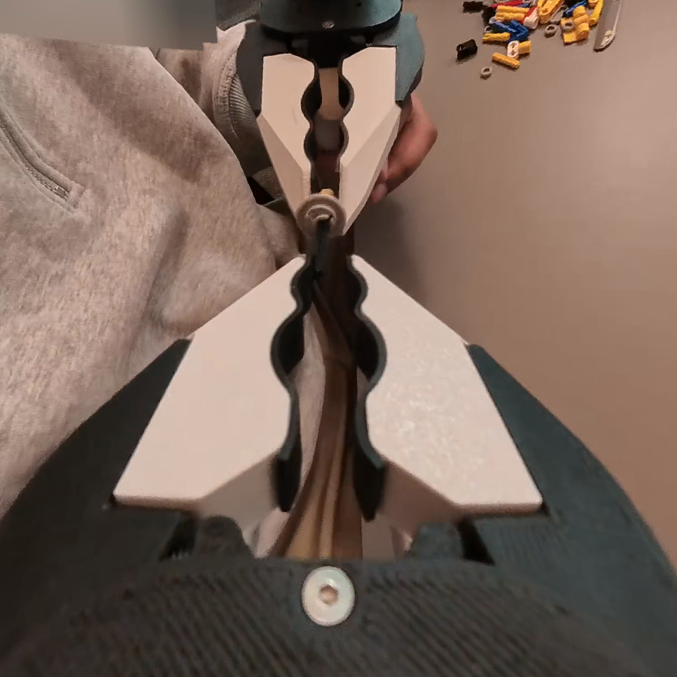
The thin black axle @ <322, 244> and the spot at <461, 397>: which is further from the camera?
thin black axle @ <322, 244>
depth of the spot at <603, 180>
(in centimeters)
25.8
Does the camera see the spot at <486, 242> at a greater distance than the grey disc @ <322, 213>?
Yes
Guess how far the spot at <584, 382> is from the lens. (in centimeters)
23.7
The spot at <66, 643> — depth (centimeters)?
4.9
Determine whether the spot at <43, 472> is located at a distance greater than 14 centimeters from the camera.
No
